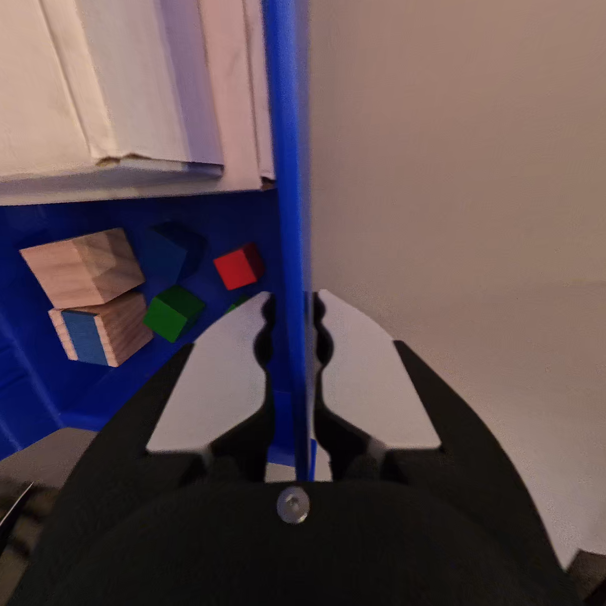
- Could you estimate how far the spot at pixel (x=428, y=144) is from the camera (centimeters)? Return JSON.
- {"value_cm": 14}
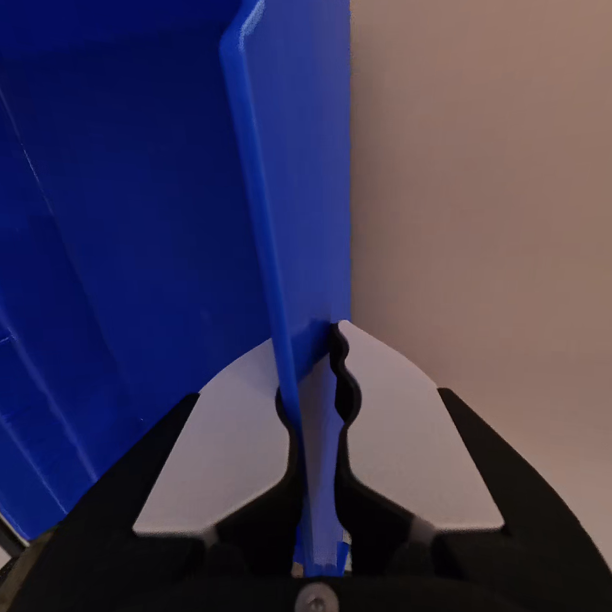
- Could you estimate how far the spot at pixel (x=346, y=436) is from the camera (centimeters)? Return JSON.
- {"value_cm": 8}
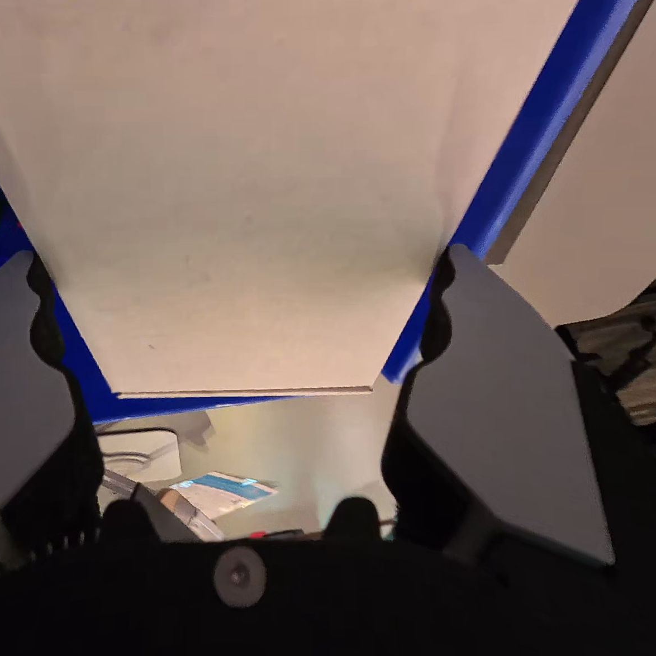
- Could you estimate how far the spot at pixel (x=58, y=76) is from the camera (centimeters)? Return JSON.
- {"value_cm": 7}
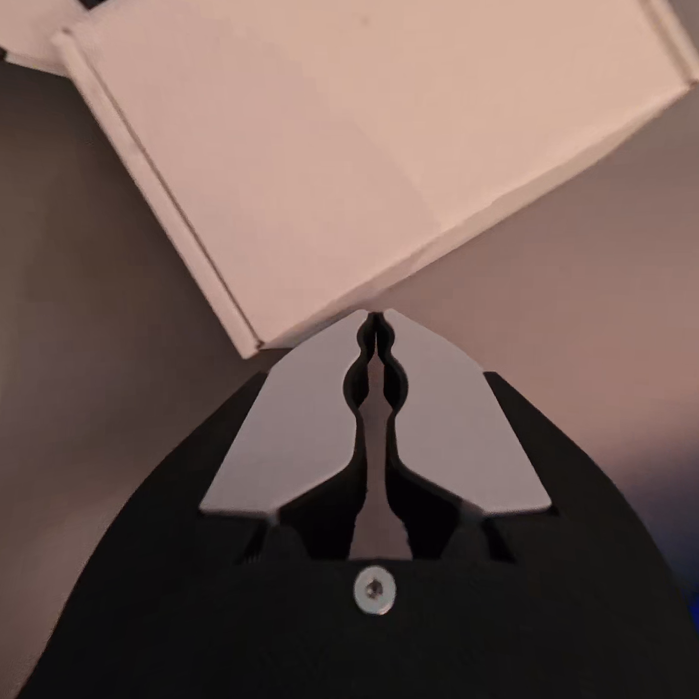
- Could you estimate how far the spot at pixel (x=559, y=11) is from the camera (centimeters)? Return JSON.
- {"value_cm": 10}
